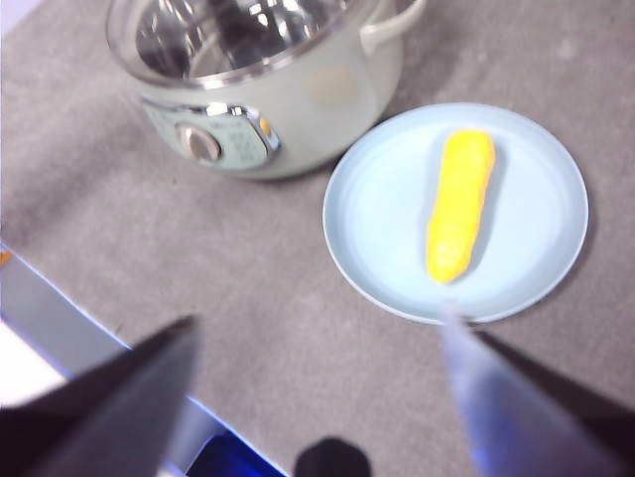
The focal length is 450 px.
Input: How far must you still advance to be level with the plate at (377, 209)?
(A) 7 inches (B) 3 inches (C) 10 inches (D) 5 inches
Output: C
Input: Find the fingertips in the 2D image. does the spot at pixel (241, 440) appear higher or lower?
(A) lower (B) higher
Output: A
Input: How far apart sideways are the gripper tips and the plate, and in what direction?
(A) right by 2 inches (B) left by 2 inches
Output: A
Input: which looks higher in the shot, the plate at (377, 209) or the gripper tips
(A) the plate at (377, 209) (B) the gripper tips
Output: A
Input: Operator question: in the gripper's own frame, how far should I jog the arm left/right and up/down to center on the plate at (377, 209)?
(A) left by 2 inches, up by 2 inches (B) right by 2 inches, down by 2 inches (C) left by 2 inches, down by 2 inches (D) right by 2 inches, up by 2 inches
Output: B
